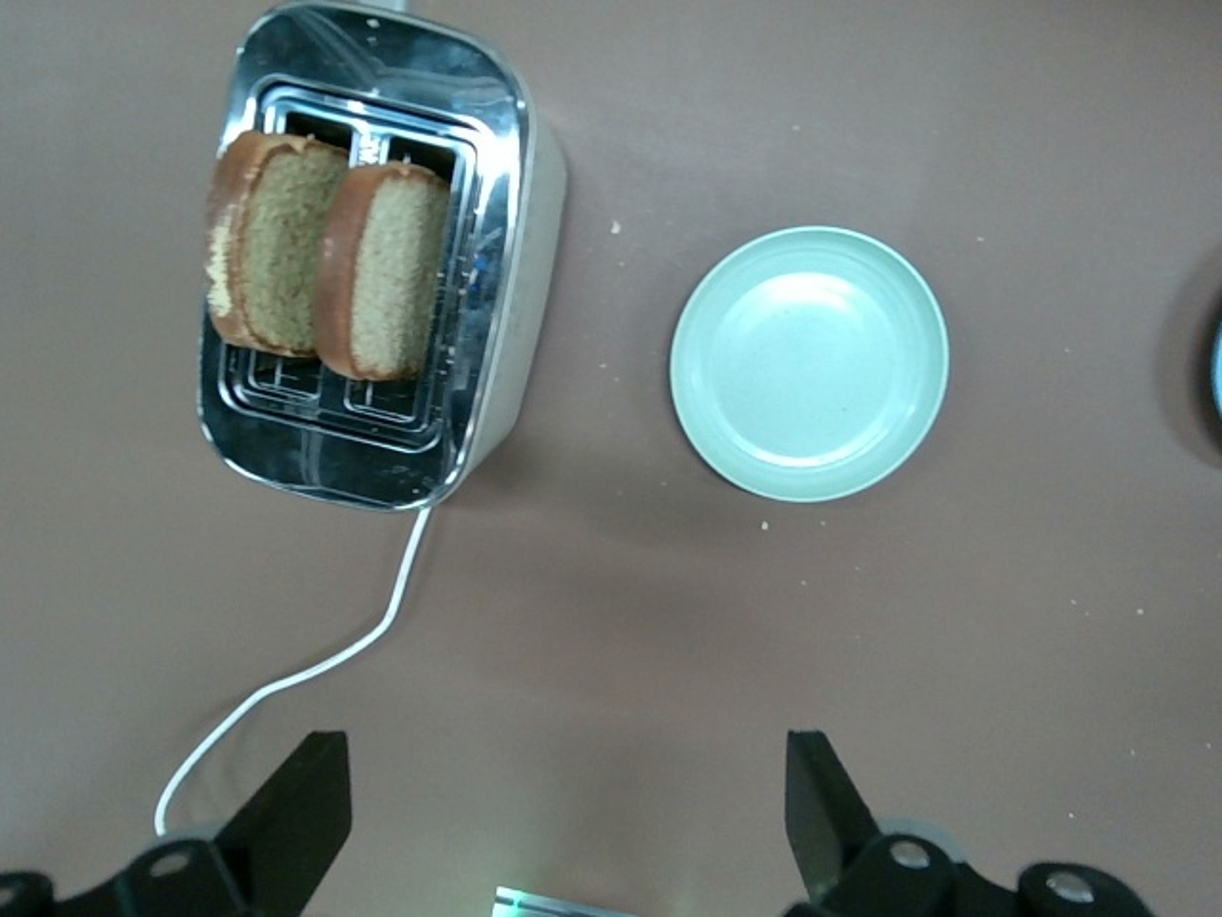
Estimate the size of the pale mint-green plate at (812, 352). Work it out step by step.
Actual size: about 19.9 cm
Edge pixels: (671, 364), (948, 364)
Size in the image = 948 - 671 = 277 px
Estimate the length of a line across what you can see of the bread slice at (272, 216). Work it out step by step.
Actual size: about 9.9 cm
Edge pixels: (249, 346), (287, 136)
Size in the image = sqrt((287 - 249)^2 + (346 - 136)^2) = 213 px
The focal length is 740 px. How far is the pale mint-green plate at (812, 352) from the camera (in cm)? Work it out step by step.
Depth = focal length * actual size / size in the image = 740 * 19.9 / 277 = 53.2 cm
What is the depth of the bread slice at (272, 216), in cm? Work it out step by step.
Depth = focal length * actual size / size in the image = 740 * 9.9 / 213 = 34.4 cm
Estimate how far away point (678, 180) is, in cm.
53.0
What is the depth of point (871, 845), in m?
0.110
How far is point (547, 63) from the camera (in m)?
0.516
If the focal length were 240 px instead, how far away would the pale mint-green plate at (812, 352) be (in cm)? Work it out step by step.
Depth = focal length * actual size / size in the image = 240 * 19.9 / 277 = 17.2 cm
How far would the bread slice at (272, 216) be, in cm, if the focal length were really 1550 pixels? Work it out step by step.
Depth = focal length * actual size / size in the image = 1550 * 9.9 / 213 = 72.0 cm
